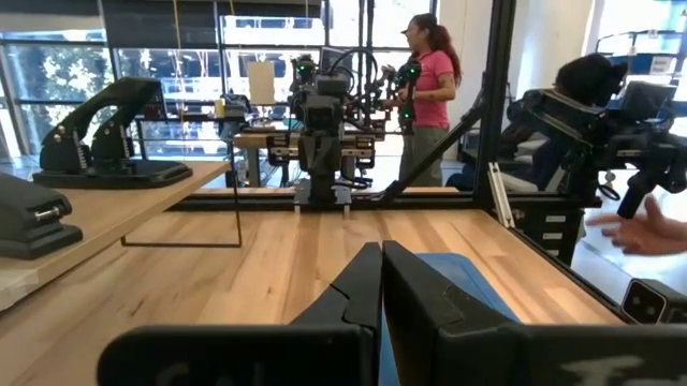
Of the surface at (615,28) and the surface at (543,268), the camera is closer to the surface at (543,268).
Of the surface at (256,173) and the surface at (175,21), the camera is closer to the surface at (256,173).
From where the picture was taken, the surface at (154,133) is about 3.80 m away.
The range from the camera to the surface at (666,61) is 3.38 m.
